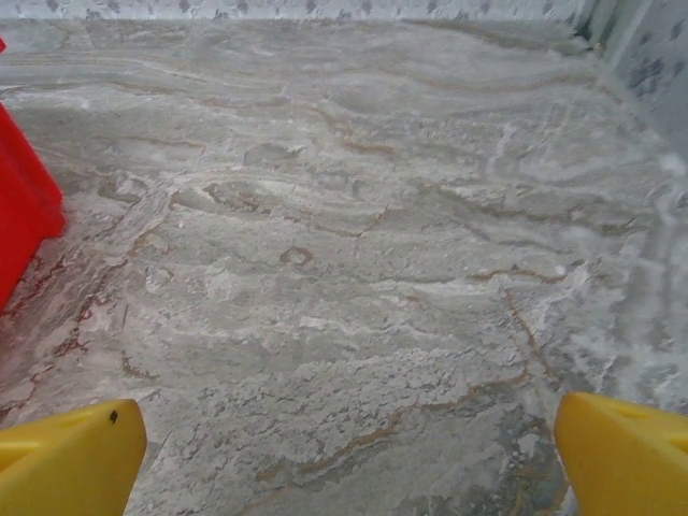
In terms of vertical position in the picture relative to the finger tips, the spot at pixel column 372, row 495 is further down.
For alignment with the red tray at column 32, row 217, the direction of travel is left.
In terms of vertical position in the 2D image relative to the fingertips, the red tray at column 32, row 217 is further up.
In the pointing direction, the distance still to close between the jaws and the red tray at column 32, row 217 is 4.3 in.
